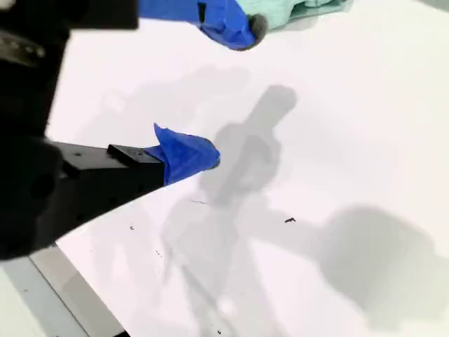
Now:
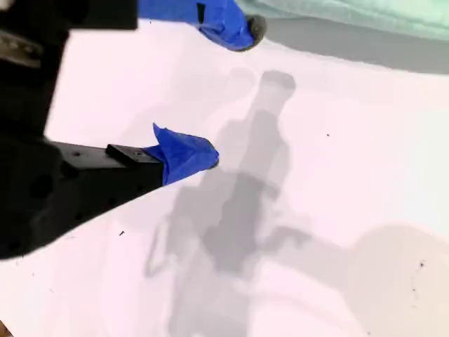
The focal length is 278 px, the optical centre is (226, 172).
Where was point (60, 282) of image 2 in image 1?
[174, 249]
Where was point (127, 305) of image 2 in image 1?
[288, 304]
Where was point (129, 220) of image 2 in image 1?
[308, 194]
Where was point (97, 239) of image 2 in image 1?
[243, 208]
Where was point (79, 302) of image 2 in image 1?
[204, 280]
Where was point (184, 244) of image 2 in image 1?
[415, 250]
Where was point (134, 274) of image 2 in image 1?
[307, 269]
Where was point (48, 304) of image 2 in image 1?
[155, 269]
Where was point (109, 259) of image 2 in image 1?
[264, 240]
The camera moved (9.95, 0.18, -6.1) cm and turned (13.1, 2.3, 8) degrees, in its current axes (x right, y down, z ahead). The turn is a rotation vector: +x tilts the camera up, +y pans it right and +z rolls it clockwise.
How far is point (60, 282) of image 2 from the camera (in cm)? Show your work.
Same point in image 1: (174, 249)
Lens distortion: small
Corrected for the turn = (174, 249) rotated by (-13.1, -2.3, -8) degrees = (174, 333)
Disparity in x = 174 − 60 = 114 px
Pixels from centre = 174 − 226 = -52 px
Depth = (focal length × move right − pixels from centre × move ahead) ÷ disparity = (278 × 9.95 − (-52) × (-6.1)) ÷ 114 = (2766.1 − 317.2) ÷ 114 = 2448.9 ÷ 114 = 21.5 cm
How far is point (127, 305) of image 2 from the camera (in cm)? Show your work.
Same point in image 1: (288, 304)
Lens distortion: small
Corrected for the turn = (288, 304) rotated by (-13.1, -2.3, -8) degrees = (310, 380)
Disparity in x = 310 − 127 = 183 px
Pixels from centre = 310 − 226 = 84 px
Depth = (focal length × move right − pixels from centre × move ahead) ÷ disparity = (278 × 9.95 − 84 × (-6.1)) ÷ 183 = (2766.1 − (-512.4)) ÷ 183 = 3278.5 ÷ 183 = 17.9 cm
